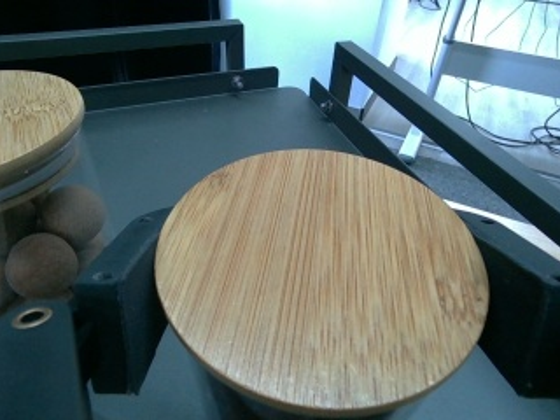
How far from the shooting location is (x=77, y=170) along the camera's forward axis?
112 mm

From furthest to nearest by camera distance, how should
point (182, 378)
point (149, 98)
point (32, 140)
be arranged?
point (149, 98) → point (182, 378) → point (32, 140)

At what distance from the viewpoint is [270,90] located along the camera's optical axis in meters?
0.298

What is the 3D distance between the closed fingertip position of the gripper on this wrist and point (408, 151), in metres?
1.706

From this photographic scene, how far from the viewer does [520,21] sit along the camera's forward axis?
2285mm

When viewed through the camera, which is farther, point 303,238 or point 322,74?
point 322,74

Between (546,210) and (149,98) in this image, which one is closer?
(546,210)

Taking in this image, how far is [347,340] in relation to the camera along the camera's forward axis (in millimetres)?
61

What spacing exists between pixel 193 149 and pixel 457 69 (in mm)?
1688

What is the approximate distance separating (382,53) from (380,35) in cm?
13.4

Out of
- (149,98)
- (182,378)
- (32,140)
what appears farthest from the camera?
(149,98)

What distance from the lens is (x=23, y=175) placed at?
93mm

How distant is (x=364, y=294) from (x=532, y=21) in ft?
9.927

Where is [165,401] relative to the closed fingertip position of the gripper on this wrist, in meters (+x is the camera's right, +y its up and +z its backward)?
(-0.046, -0.057, -0.014)

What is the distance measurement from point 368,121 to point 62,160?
74.29 inches

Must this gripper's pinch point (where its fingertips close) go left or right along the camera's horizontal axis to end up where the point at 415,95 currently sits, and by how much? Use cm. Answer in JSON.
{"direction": "right", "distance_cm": 5.9}

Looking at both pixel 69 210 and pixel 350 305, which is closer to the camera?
pixel 350 305

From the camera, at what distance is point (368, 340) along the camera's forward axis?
0.061m

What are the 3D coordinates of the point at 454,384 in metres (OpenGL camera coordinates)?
(0.062, -0.062, -0.134)

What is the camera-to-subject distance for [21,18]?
1108 millimetres

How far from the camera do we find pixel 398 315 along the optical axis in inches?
2.54

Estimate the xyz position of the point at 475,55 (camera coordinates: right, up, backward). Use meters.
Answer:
(0.786, 0.624, -1.535)

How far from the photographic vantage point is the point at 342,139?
25.2 cm

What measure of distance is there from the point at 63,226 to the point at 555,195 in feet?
0.540

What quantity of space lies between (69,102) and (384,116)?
1946mm

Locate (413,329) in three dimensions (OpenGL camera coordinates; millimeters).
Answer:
(22, -20, -63)

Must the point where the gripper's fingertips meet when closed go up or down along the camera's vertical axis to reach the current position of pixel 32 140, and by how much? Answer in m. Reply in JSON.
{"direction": "up", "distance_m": 0.024}
